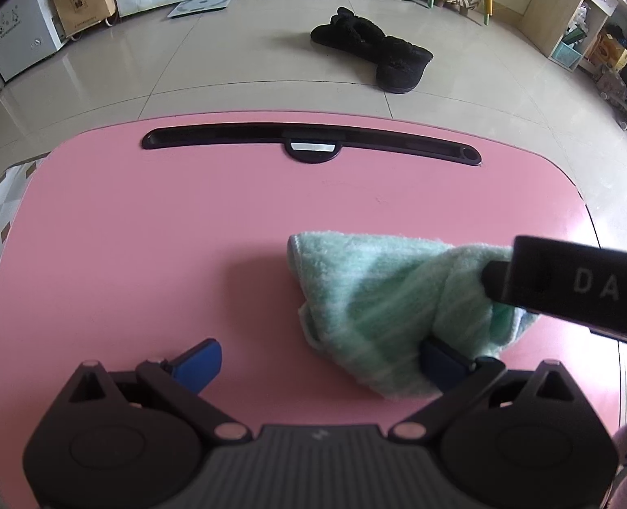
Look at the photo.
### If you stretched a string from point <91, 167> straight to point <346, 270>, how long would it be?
9.4 inches

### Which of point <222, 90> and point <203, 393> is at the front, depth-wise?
point <203, 393>

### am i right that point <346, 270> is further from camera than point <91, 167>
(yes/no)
no

